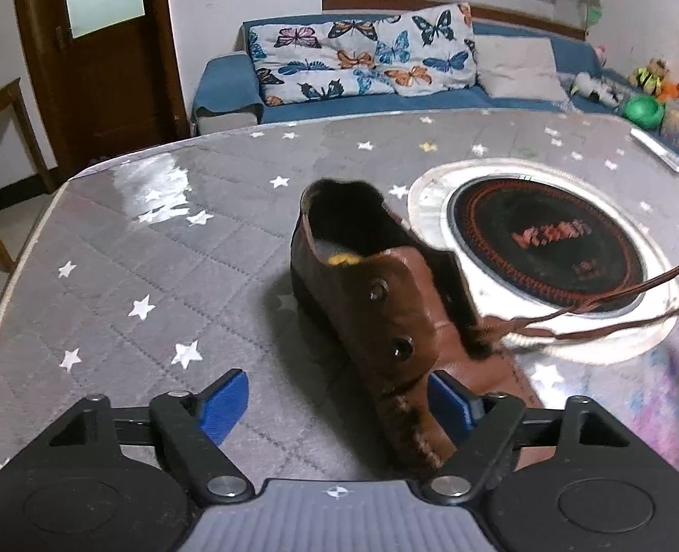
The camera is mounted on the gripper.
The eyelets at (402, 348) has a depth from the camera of 0.177 metres.
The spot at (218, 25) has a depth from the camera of 1.590 metres.
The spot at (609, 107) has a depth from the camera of 1.779 metres.
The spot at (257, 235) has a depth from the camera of 0.365 metres.
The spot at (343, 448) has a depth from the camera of 0.216 metres.
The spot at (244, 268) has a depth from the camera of 0.331 metres.
